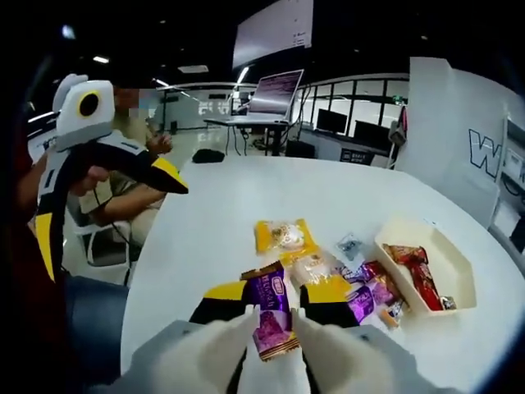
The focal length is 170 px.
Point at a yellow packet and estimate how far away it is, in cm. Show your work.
Position in the image: (287, 235)
Opposite edges: (255, 238), (310, 233)
Size in the image = sqrt((310 - 255)**2 + (238 - 233)**2) = 55 px
Physical size ~ 7.0 cm
Distance from the camera = focal length * physical size / size in the image = 170 * 7.0 / 55 = 21.6 cm
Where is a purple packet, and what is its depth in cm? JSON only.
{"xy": [274, 338], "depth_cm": 9.3}
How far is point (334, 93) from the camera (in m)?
3.86
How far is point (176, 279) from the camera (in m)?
0.14
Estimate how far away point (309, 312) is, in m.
0.07
